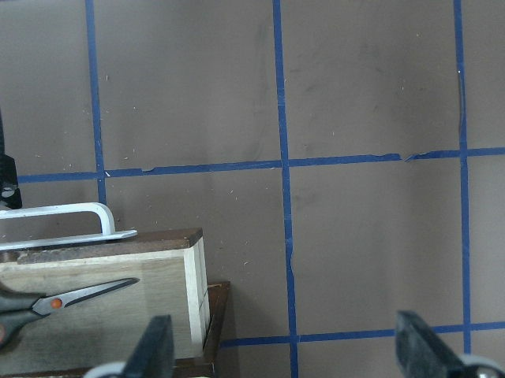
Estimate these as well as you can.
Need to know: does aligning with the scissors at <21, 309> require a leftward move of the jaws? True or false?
True.
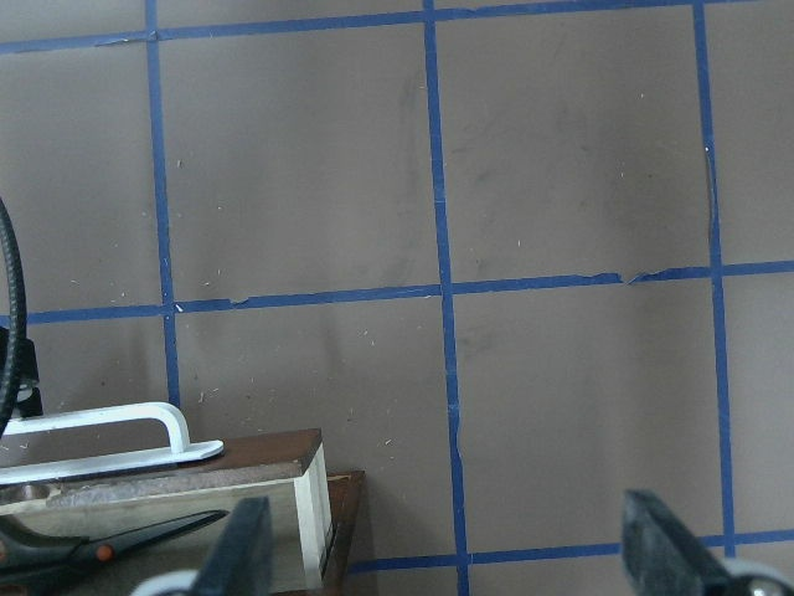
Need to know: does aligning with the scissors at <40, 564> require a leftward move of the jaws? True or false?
True.
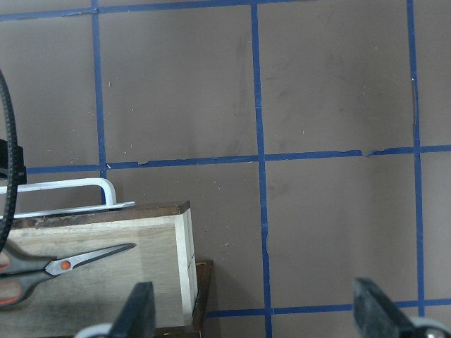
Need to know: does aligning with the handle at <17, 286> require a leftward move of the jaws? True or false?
True.
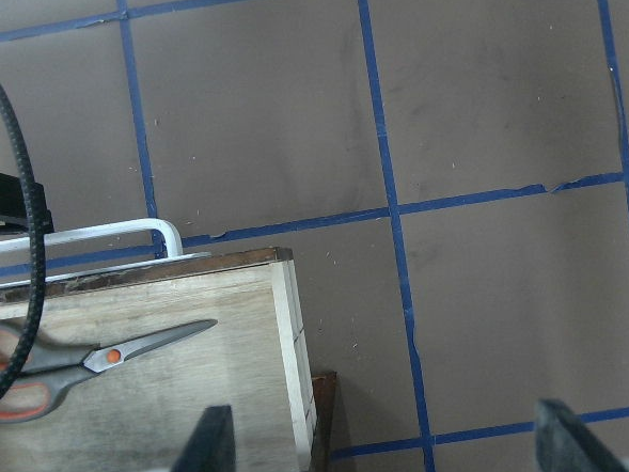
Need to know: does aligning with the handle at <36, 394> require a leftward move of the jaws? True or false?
True.
